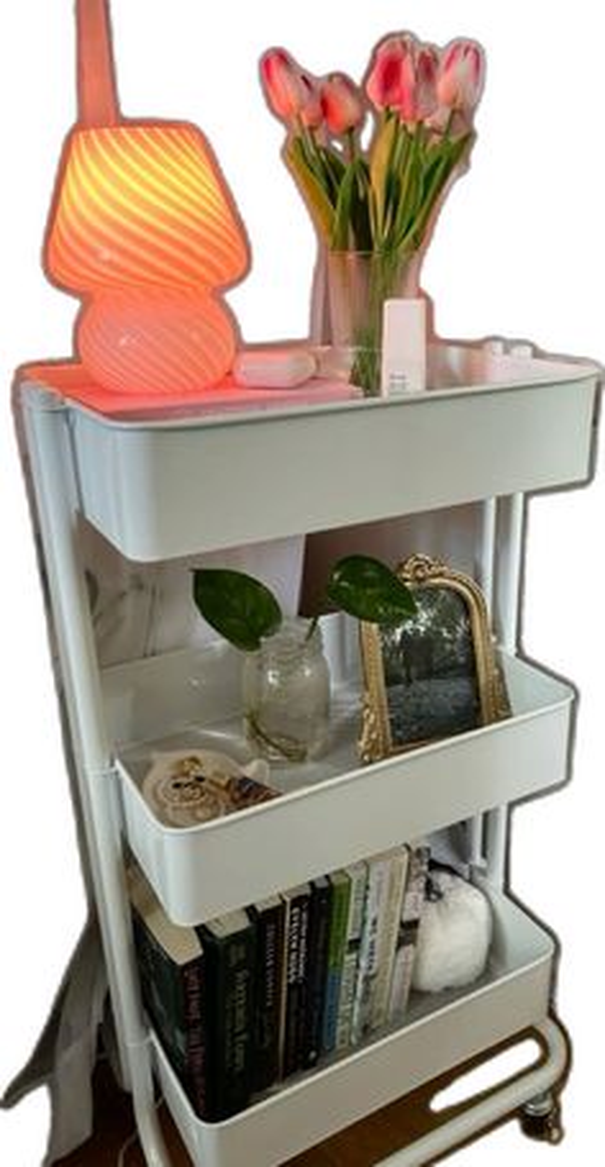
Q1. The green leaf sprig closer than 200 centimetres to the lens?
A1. yes

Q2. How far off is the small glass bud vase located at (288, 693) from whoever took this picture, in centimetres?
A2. 121.7

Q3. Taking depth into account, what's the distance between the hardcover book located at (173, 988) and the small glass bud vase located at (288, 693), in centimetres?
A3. 28.1

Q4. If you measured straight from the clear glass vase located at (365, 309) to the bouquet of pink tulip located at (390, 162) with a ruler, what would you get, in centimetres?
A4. 12.7

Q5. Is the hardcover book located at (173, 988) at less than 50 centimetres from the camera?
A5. no

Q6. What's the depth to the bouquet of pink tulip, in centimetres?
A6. 109.4

